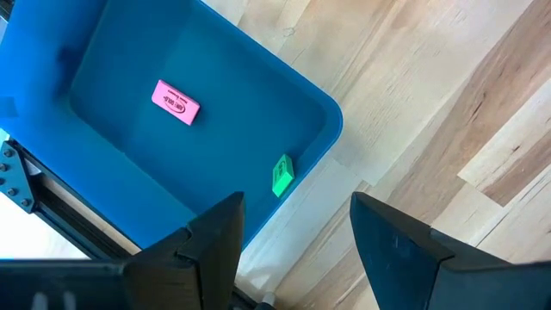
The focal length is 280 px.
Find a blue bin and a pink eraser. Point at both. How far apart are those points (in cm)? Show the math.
Blue bin: pixel (151, 167), depth: about 29.0 cm
Pink eraser: pixel (178, 104), depth: about 25.7 cm
Gap in the image plane: about 7.1 cm
Depth gap = 29.0 - 25.7 = 3.3 cm
Total distance = sqrt(gap in the image plane^2 + depth gap^2) = sqrt(7.1^2 + 3.3^2) = 7.8 cm
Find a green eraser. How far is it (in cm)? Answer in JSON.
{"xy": [284, 175], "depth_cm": 21.3}
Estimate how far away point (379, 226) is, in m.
0.08
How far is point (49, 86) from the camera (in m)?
0.27
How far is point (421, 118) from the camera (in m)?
0.22
